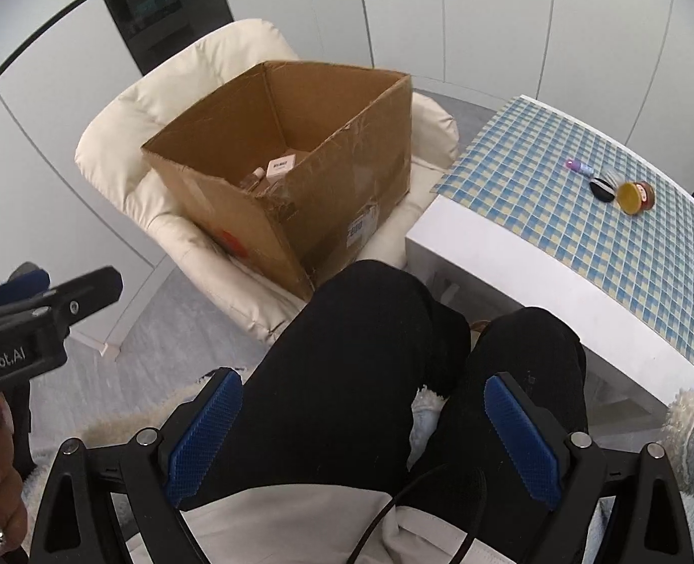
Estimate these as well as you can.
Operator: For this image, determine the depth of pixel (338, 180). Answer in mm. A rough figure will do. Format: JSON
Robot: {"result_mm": 333}
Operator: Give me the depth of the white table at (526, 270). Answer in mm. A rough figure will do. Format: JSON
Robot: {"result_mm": 381}
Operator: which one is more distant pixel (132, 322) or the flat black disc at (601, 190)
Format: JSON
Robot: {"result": "pixel (132, 322)"}
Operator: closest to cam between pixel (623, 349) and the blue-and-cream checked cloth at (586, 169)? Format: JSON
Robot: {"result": "pixel (623, 349)"}
